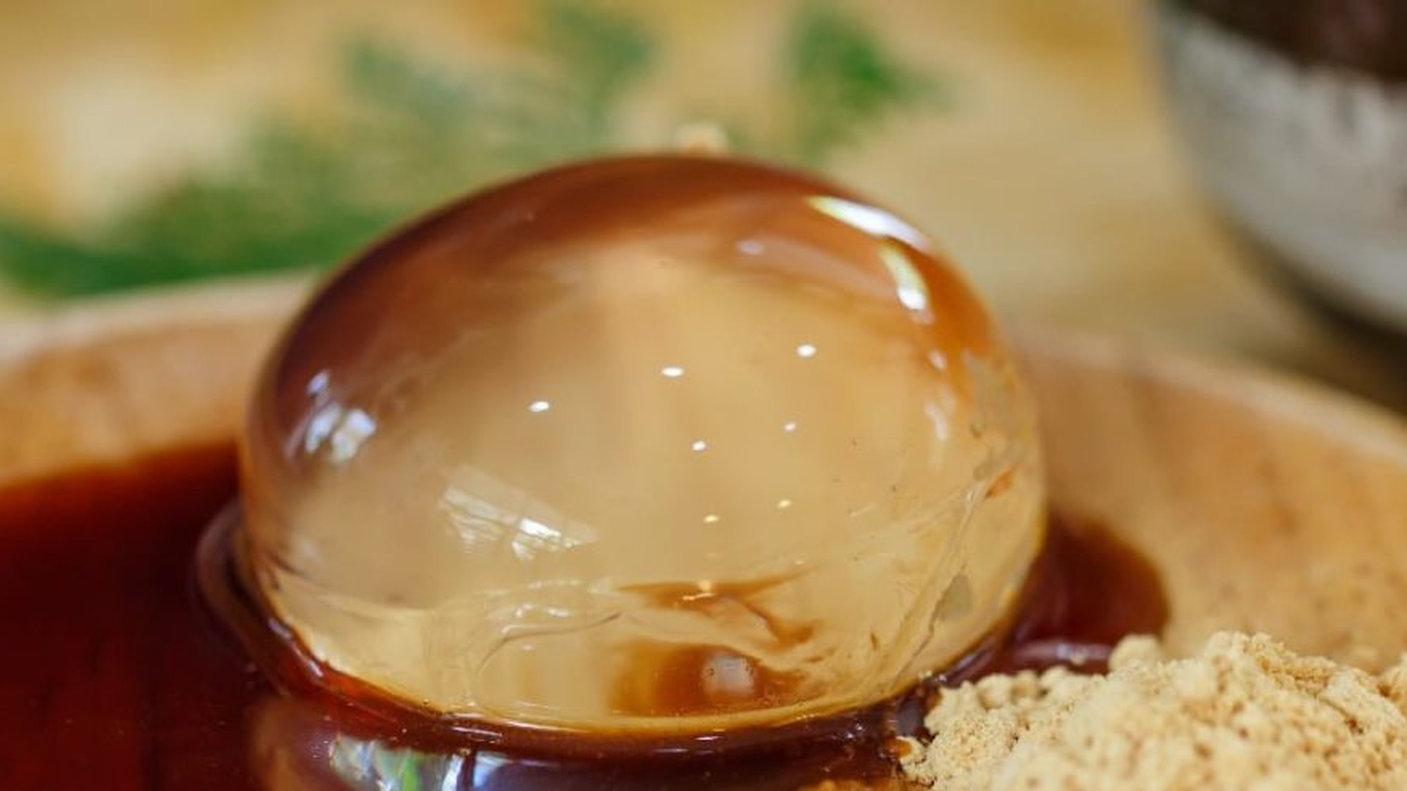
pixel x=1068, y=354 camera distance:
10.4 inches
the clear gelatin sphere located at x=642, y=457 ↔ pixel x=333, y=436 distance:
1.0 inches
range to the clear gelatin sphere located at x=642, y=457:
8.4 inches
